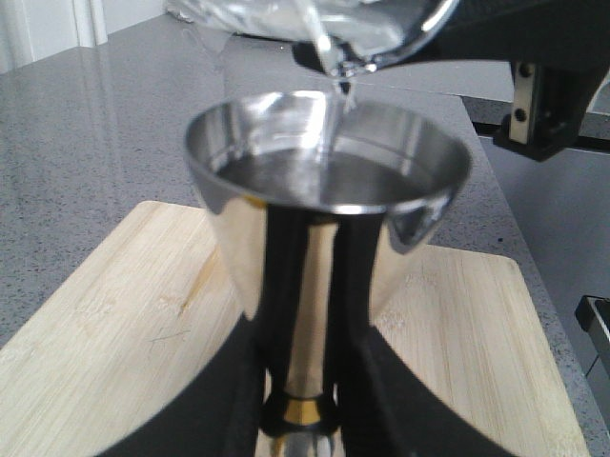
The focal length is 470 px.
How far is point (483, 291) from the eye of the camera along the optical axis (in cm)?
30.3

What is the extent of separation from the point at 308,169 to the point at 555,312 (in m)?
0.282

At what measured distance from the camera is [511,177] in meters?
0.810

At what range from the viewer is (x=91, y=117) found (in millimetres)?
534

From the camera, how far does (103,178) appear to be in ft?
1.376

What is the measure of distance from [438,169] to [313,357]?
0.043 meters

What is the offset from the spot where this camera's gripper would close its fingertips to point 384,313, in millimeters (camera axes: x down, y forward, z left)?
(28, 160, -47)

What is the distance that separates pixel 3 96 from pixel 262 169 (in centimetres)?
59.3

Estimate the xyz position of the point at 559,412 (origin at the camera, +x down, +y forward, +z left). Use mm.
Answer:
(98, 229, -122)

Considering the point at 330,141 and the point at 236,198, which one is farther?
the point at 330,141

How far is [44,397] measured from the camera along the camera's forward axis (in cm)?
21.2

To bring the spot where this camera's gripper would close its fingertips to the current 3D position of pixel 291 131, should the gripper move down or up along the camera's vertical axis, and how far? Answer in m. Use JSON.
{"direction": "up", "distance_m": 0.051}

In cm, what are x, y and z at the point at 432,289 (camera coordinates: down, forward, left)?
(5.1, 30.0, -8.1)

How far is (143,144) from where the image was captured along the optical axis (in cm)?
48.8

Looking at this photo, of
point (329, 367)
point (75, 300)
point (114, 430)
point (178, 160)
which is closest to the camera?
point (329, 367)

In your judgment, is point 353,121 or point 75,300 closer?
point 353,121

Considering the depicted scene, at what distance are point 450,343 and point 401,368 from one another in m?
0.192

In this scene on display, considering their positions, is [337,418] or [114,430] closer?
[337,418]

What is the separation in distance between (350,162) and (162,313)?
193 millimetres

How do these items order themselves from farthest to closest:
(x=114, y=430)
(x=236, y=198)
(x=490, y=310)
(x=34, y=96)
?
1. (x=34, y=96)
2. (x=490, y=310)
3. (x=114, y=430)
4. (x=236, y=198)

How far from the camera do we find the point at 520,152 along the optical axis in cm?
15.8

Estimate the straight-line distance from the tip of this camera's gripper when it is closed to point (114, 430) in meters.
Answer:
0.133

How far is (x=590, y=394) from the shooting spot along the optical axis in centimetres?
26.2

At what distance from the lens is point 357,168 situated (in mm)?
103

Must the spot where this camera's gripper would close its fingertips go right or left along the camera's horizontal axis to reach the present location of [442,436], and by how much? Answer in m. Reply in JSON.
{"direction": "right", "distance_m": 0.020}

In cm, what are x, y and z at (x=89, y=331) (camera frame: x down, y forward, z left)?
(6.4, 24.6, 11.2)
